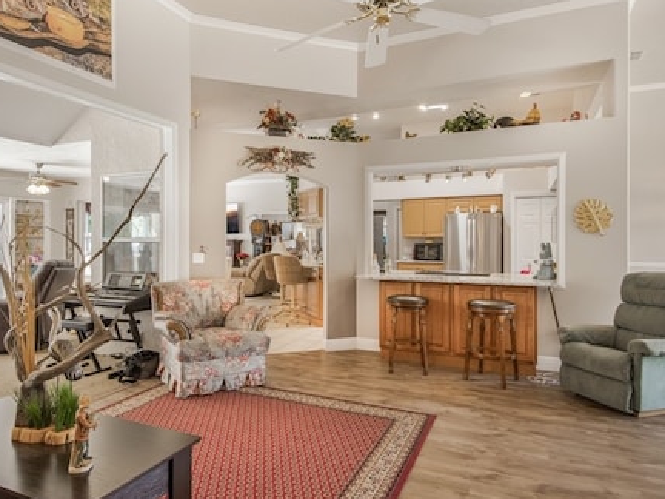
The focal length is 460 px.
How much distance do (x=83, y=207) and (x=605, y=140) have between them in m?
8.97

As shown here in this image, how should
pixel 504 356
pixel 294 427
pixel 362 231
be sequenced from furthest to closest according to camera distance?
1. pixel 362 231
2. pixel 504 356
3. pixel 294 427

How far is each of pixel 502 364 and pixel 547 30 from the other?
339cm

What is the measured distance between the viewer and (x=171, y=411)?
11.5 ft

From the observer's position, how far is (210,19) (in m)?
4.86

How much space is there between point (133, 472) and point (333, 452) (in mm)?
1558

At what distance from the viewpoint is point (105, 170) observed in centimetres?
550

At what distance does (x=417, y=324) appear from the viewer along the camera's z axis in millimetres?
5127

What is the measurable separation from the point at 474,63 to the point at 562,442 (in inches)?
151

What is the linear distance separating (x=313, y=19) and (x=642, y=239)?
5.64 meters

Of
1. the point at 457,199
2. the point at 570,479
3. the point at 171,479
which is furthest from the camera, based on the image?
the point at 457,199

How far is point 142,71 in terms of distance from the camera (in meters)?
4.14

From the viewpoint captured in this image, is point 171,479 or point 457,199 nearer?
point 171,479

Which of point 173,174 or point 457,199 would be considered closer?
point 173,174

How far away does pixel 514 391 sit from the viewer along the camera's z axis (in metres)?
4.24

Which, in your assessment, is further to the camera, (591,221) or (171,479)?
(591,221)

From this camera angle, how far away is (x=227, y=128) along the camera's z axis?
22.2 ft

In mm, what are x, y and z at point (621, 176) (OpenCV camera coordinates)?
(2764, -710, 4639)

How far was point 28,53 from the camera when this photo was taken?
306cm

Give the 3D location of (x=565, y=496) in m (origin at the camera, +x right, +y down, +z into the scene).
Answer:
(1.21, 1.30, 2.54)

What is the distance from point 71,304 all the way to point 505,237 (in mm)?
6412

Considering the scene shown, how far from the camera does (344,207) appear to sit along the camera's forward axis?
5.74 m

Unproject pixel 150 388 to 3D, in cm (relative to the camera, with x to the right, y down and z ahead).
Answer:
(-166, 126, 406)
